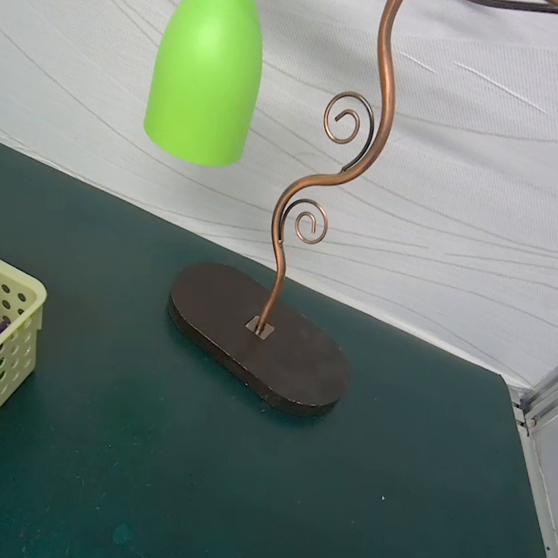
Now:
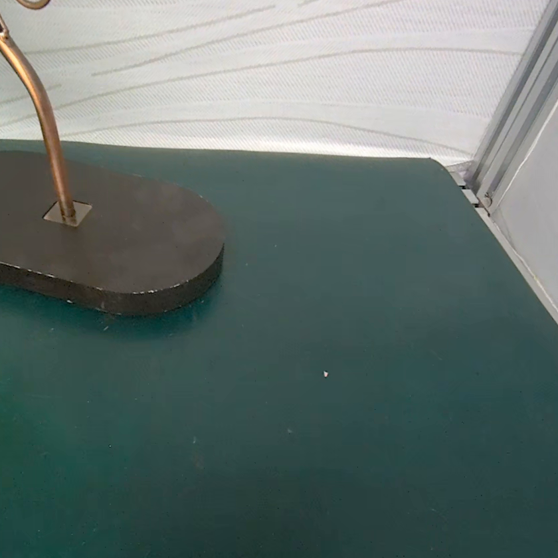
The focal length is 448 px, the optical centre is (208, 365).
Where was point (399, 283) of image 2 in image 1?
[446, 461]
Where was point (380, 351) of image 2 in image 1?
[419, 499]
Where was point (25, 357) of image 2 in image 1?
[215, 409]
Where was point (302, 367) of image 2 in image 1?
[370, 488]
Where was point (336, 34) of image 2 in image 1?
[463, 277]
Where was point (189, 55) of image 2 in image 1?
[361, 249]
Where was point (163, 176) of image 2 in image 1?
[314, 316]
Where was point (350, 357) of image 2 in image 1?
[400, 495]
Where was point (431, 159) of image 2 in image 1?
[500, 376]
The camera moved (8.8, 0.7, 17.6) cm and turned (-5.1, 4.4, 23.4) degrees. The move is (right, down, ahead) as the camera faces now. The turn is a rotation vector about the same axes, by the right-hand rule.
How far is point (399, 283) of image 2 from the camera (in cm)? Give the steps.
Same point in image 1: (446, 461)
Lens distortion: small, but non-square pixels can throw off triangulation
Depth ~ 32.9 cm
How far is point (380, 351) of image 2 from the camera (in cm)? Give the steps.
Same point in image 1: (419, 499)
Lens distortion: small, but non-square pixels can throw off triangulation
Depth ~ 28.5 cm
